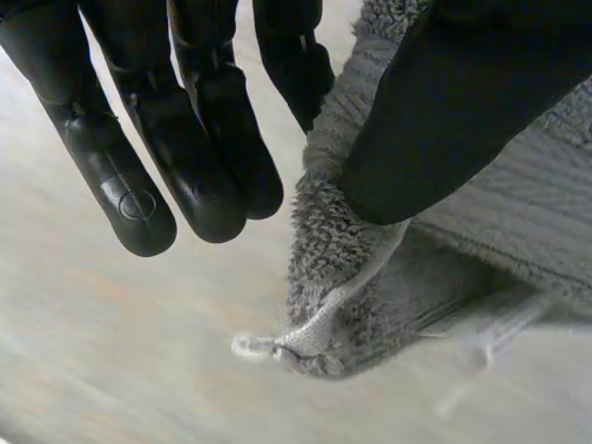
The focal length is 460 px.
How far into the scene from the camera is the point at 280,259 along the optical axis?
1.789 ft

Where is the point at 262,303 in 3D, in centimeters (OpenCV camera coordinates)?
(-4.0, 9.7, 54.0)

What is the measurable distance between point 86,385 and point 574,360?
0.565m

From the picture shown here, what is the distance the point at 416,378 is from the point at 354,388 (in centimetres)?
7.1

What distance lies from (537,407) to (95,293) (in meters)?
0.528

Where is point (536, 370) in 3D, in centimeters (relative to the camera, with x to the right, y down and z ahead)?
(26.7, 16.6, 51.6)

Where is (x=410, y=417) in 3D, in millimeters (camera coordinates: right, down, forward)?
(130, 222, 517)

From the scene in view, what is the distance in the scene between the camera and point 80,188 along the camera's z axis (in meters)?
0.561

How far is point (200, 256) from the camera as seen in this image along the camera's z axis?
1.803ft

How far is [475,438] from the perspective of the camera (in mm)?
511

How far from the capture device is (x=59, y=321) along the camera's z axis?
0.546 meters

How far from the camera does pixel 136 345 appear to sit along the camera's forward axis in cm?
54.0

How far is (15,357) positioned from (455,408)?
1.733 feet

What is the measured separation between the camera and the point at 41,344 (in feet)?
1.781

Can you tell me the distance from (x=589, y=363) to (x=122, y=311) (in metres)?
0.536

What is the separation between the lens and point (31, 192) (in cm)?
56.4

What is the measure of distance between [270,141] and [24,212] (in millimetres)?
323

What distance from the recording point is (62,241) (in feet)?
1.825
